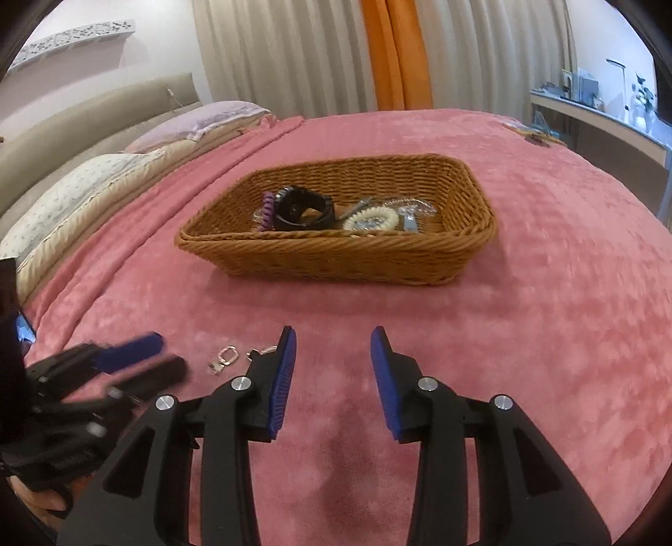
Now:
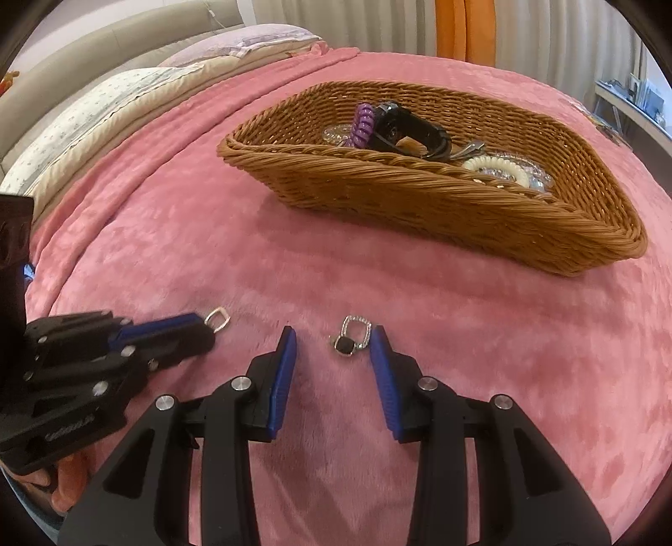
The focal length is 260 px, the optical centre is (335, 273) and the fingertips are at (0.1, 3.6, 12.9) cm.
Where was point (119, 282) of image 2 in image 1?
[113, 339]
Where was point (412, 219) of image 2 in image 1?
[301, 270]
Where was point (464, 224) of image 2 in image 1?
[335, 266]
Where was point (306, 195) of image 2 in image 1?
[234, 266]
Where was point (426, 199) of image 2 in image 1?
[302, 256]
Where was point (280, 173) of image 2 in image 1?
[212, 254]
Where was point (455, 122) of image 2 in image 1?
[353, 184]
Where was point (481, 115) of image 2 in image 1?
[372, 173]
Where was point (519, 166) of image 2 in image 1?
[396, 208]
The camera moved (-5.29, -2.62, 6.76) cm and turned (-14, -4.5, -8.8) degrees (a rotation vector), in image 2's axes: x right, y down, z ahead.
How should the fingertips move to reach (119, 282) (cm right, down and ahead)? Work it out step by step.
In image 1: (113, 339)
Lens distortion: too large to triangulate
Depth by eye ≈ 17.0 cm
Right of the camera ≈ -19.1 cm
Down from the camera ≈ 0.8 cm
From the fingertips = (right, down, depth) - fingertips = (-19.1, 0.8, 17.0) - (0.1, 3.6, 12.9) = (-19.2, -2.8, 4.1) cm
Between the fingers? no
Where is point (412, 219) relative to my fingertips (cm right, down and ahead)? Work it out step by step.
In image 1: (301, 270)
Lens distortion: small
Corrected for the turn = (301, 270) rotated by (14, 4.5, 8.8) degrees = (327, 202)
Shift in x = 327 - 412 = -85 px
Pixels from centre = 327 - 335 = -8 px
Depth = (focal length · move right - pixels from centre · move ahead) / shift = (260 · (-5.29) - (-8) · 6.76) / (-85) = (-1375.4 - (-54.08)) / (-85) = -1321.32 / (-85) = 15.5 cm
Right of the camera ≈ 4.8 cm
Down from the camera ≈ -3.4 cm
From the fingertips = (right, down, depth) - fingertips = (4.8, -3.4, 15.5) - (0.1, 3.6, 12.9) = (4.7, -7.0, 2.6) cm
Between the fingers? no
